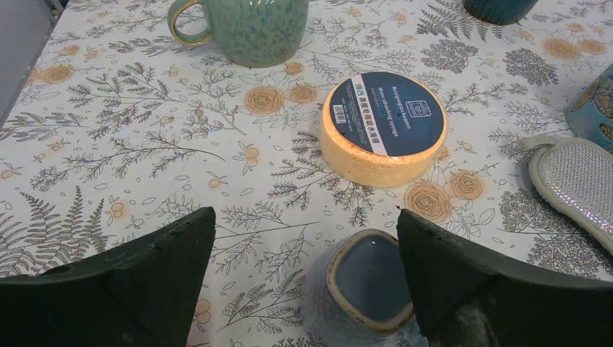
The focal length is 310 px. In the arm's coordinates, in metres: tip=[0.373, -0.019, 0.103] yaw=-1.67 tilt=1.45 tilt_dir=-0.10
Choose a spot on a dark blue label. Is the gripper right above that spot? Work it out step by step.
Dark blue label: pixel (386, 112)
Where the gripper would land: (302, 271)
Offset right in the image ~ 0.068 m
Offset up in the image ~ 0.120 m
Image right, in the arm's axes = (cos(yaw), sin(yaw)) = (cos(-1.67), sin(-1.67)) = (-0.099, -0.995)
Image up, in the arm's axes = (-sin(yaw), cos(yaw)) = (0.995, -0.099)
Move = offset right * image right + offset up * image up = 0.068 * (-0.099, -0.995) + 0.120 * (0.995, -0.099) = (0.113, -0.080) m
Target = tip + move = (0.373, -0.019) + (0.113, -0.080) = (0.486, -0.099) m
Distance to move = sqrt(0.113**2 + (-0.080)**2) = 0.138 m
Lined up (within 0.02 m)? 0.138 >= 0.02, so no
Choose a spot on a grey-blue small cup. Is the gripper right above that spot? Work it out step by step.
Grey-blue small cup: pixel (356, 303)
Where the gripper would land: (302, 271)
Offset right in the image ~ 0.024 m
Offset up in the image ~ -0.039 m
Image right, in the arm's axes = (cos(yaw), sin(yaw)) = (cos(-1.67), sin(-1.67)) = (-0.099, -0.995)
Image up, in the arm's axes = (-sin(yaw), cos(yaw)) = (0.995, -0.099)
Move = offset right * image right + offset up * image up = 0.024 * (-0.099, -0.995) + (-0.039) * (0.995, -0.099) = (-0.041, -0.020) m
Target = tip + move = (0.373, -0.019) + (-0.041, -0.020) = (0.332, -0.039) m
Distance to move = sqrt((-0.041)**2 + (-0.020)**2) = 0.046 m
Lined up (within 0.02 m)? 0.046 >= 0.02, so no
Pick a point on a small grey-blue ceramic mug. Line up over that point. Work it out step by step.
Small grey-blue ceramic mug: pixel (509, 14)
Where the gripper would land: (302, 271)
Offset right in the image ~ 0.252 m
Offset up in the image ~ 0.308 m
Image right, in the arm's axes = (cos(yaw), sin(yaw)) = (cos(-1.67), sin(-1.67)) = (-0.099, -0.995)
Image up, in the arm's axes = (-sin(yaw), cos(yaw)) = (0.995, -0.099)
Move = offset right * image right + offset up * image up = 0.252 * (-0.099, -0.995) + 0.308 * (0.995, -0.099) = (0.282, -0.281) m
Target = tip + move = (0.373, -0.019) + (0.282, -0.281) = (0.655, -0.300) m
Distance to move = sqrt(0.282**2 + (-0.281)**2) = 0.398 m
Lined up to begin with (within 0.02 m)? 0.398 >= 0.02, so no
